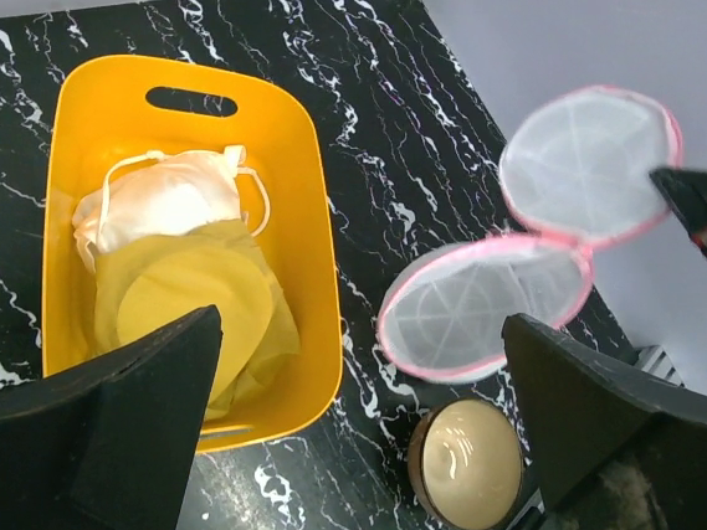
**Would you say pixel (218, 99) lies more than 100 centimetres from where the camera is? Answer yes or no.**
no

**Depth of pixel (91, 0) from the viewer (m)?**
0.513 metres

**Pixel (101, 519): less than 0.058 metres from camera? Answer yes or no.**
no

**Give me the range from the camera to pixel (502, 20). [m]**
0.742 metres

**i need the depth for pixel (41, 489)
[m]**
0.070 metres

